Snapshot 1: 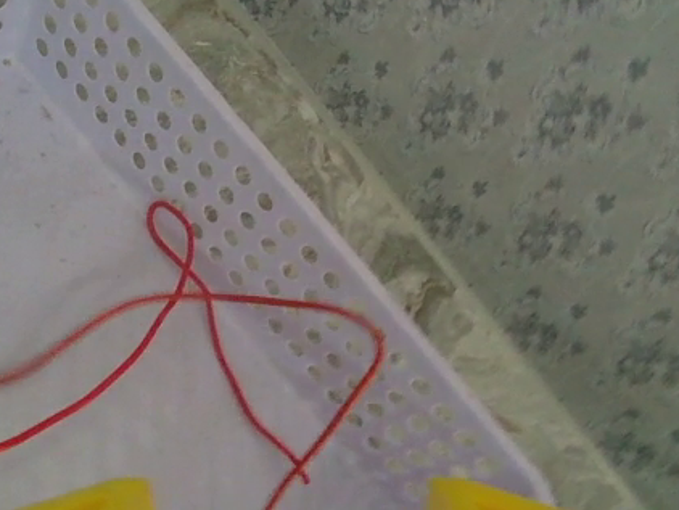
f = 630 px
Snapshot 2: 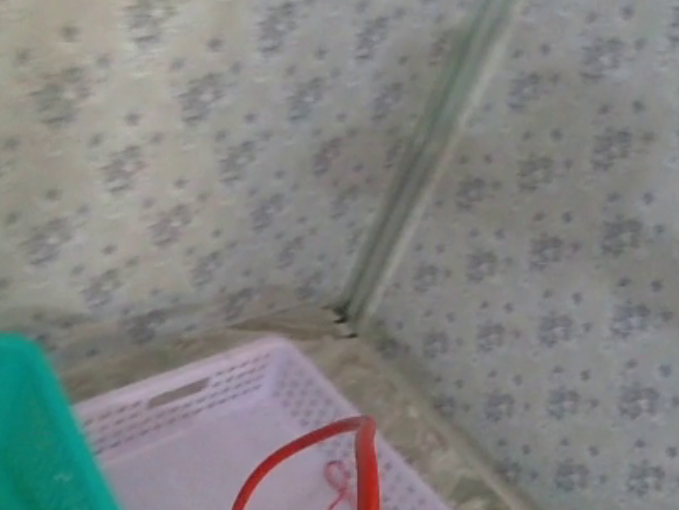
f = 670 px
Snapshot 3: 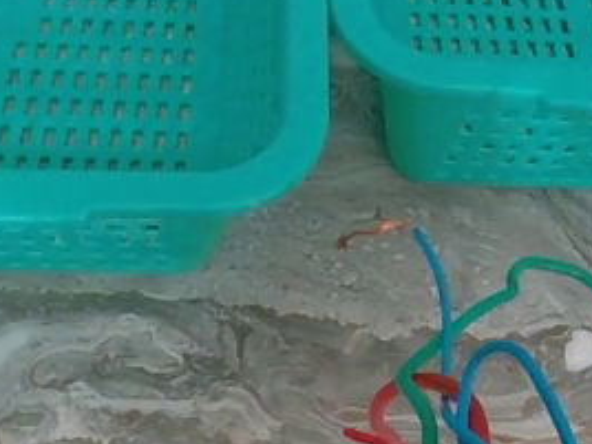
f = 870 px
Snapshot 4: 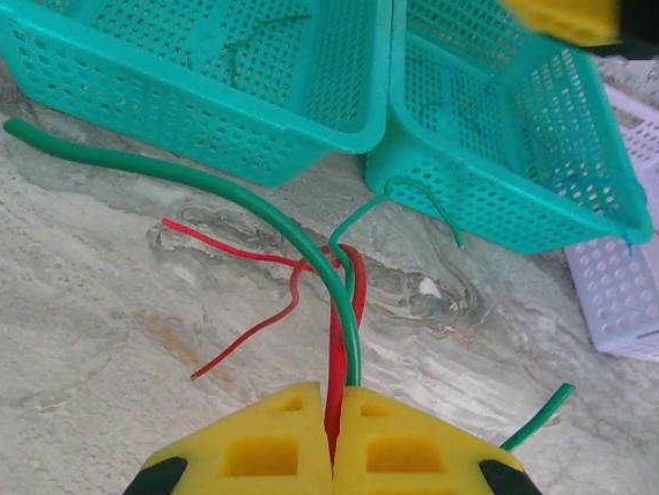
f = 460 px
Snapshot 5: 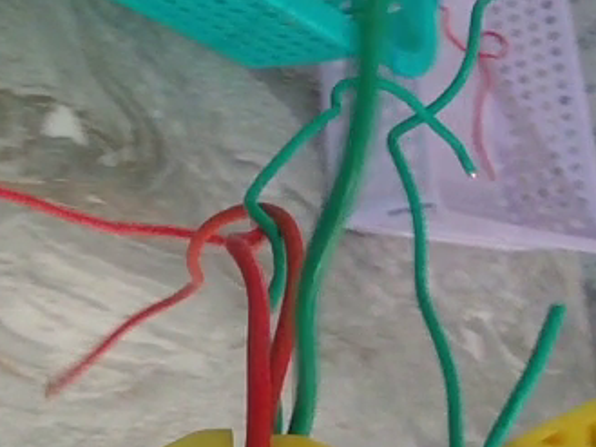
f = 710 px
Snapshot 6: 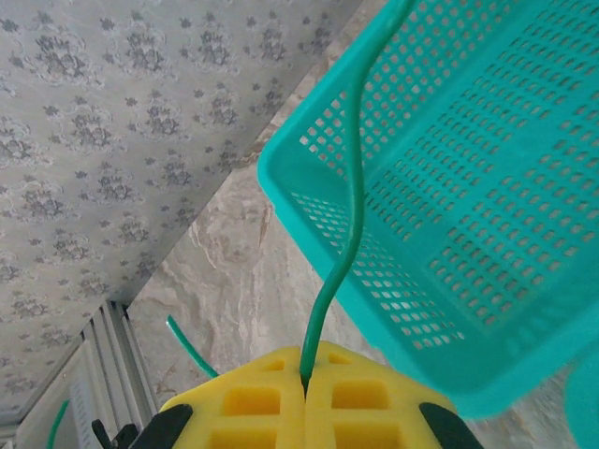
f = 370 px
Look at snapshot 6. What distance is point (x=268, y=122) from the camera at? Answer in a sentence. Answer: The camera is separated from point (x=268, y=122) by 579mm.
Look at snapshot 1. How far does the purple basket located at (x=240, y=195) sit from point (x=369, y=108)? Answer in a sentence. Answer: Point (x=369, y=108) and the purple basket located at (x=240, y=195) sit about 253mm from each other.
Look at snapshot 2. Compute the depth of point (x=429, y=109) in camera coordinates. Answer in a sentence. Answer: The camera is separated from point (x=429, y=109) by 778mm.
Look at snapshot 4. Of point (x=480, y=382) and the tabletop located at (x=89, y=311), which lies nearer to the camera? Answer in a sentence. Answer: Looking at point (x=480, y=382) and the tabletop located at (x=89, y=311), what sits nearer the lens is the tabletop located at (x=89, y=311).
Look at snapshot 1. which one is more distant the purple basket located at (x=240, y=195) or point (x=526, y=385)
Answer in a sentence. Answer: Between the purple basket located at (x=240, y=195) and point (x=526, y=385), the object deeper in the scene is point (x=526, y=385).
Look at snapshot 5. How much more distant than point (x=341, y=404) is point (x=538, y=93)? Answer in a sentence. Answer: With point (x=341, y=404) set to zero depth, point (x=538, y=93) sits at 193mm.
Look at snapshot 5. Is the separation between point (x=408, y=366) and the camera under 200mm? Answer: No
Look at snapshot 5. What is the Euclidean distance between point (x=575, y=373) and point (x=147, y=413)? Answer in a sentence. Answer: A string stretched from point (x=575, y=373) to point (x=147, y=413) would measure 485mm.
